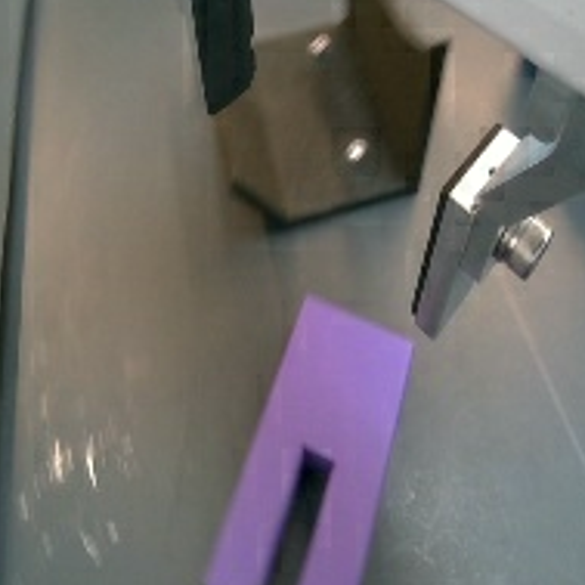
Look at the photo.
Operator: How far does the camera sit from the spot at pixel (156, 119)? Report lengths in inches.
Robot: Depth: 11.9 in.
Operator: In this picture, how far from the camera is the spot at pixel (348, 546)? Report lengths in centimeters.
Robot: That's 17.8 cm.
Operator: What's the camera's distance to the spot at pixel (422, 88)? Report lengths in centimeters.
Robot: 23.1 cm from the camera.
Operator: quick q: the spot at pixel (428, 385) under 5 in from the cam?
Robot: no
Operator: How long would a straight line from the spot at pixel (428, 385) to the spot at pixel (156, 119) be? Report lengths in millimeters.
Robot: My estimate is 204 mm.
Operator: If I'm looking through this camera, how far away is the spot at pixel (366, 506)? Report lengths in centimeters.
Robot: About 18.4 cm from the camera.
